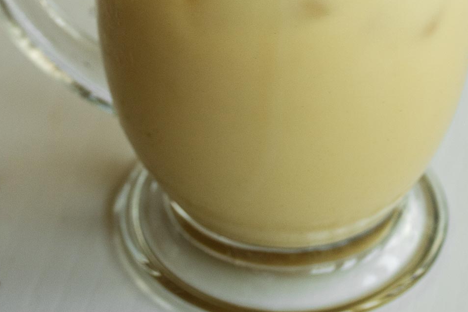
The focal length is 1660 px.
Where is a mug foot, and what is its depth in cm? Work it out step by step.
Pixel: (275, 272)
Edge pixels: (119, 253), (431, 264)
Size in pixels = sqrt((431 - 119)**2 + (264 - 253)**2) = 312 px
Physical size ~ 7.1 cm
Distance from the camera = focal length * physical size / size in pixels = 1660 * 7.1 / 312 = 37.8 cm
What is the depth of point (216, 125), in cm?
34.2
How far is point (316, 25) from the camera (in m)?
0.324
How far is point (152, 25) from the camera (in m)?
0.338
